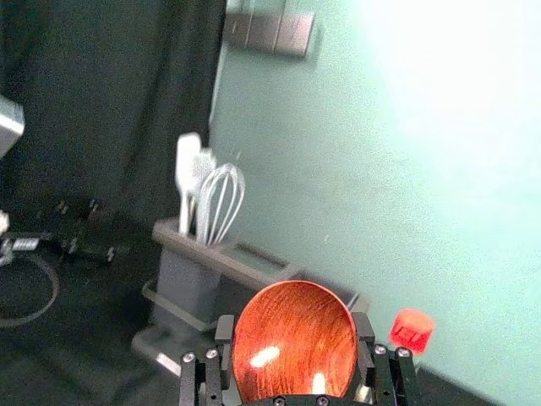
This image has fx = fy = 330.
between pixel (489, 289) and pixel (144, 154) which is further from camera pixel (144, 154)
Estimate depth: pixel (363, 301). 30.8 cm
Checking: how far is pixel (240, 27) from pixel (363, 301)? 81.3 cm
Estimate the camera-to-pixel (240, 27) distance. 87.7 cm
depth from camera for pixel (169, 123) 92.5 cm
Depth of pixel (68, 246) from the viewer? 38.3 cm
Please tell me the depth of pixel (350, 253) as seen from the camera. 83.6 cm
